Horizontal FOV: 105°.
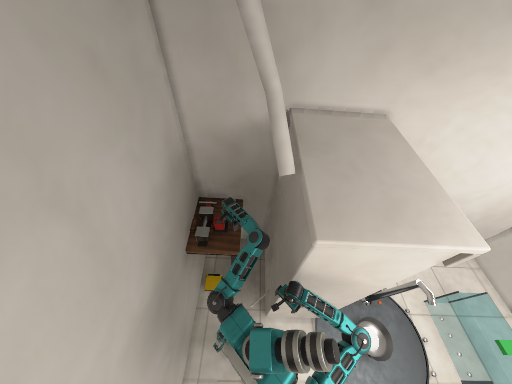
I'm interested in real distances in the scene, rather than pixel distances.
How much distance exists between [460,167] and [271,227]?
1.493 meters

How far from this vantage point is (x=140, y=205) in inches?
31.98

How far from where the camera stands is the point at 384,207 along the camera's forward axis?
2.296ft

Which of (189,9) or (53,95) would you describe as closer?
(53,95)

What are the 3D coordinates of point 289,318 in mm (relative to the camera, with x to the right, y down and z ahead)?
(321, 1212, 1890)

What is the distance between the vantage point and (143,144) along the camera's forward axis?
0.810 meters

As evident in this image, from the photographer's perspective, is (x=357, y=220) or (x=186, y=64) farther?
(x=186, y=64)

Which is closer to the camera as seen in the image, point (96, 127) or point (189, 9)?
point (96, 127)

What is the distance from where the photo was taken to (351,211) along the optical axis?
67.9cm

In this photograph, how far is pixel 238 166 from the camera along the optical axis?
1476 millimetres

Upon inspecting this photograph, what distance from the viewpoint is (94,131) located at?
553mm

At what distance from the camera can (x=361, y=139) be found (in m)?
0.962

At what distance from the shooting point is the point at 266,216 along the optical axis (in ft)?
6.562

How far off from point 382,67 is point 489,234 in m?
2.602

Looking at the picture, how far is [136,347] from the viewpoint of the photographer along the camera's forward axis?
2.759 ft

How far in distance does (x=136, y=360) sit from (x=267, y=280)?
3.997ft

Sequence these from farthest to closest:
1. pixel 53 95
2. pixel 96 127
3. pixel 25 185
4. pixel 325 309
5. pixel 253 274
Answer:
pixel 253 274 → pixel 325 309 → pixel 96 127 → pixel 53 95 → pixel 25 185

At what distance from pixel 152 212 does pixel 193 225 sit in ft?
2.133

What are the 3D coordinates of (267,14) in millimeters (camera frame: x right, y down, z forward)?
(48, -734, 815)

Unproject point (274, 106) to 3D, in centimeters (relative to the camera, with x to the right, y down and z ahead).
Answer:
(7.3, -33.9, 78.3)

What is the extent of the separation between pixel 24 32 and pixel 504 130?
2.134 meters

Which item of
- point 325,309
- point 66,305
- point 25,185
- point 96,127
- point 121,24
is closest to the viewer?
point 25,185

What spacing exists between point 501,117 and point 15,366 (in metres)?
2.187
